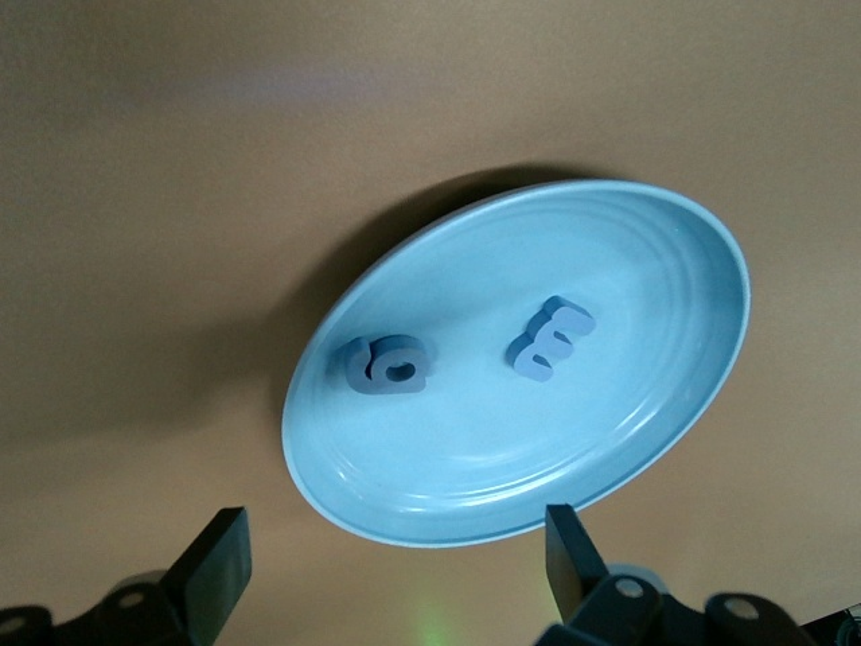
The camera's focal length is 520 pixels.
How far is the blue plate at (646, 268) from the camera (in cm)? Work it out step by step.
Physical size ~ 18.5 cm
Edges: (297, 484), (734, 241)
Size in the image = sqrt((734 - 297)**2 + (484 - 241)**2) = 500 px
Depth = focal length * physical size / size in the image = 520 * 18.5 / 500 = 19.2 cm
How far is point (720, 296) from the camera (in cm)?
21.3
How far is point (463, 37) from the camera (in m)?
0.145
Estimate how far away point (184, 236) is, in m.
0.158
